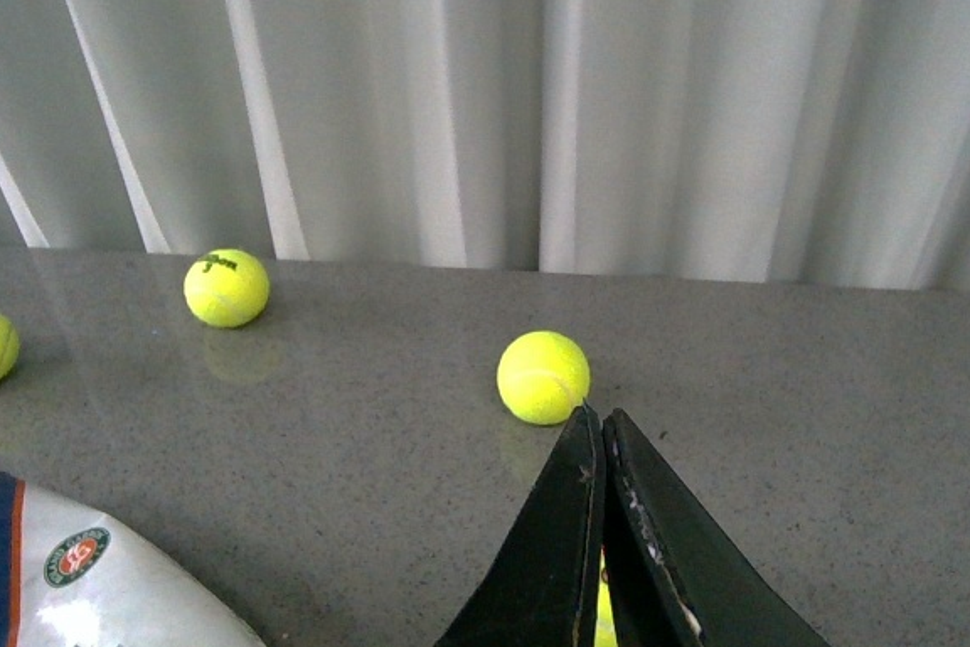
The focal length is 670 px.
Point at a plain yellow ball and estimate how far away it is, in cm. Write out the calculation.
Position in the image: (2, 334)
Endpoints: (5, 317), (5, 376)
Apparent size = 376 − 317 = 59 px
Physical size ≈ 4.7 cm
Distance = focal length × physical size ÷ apparent size = 670 × 4.7 ÷ 59 = 53.4 cm
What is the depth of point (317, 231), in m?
0.698
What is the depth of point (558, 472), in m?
0.082
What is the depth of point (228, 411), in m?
0.510
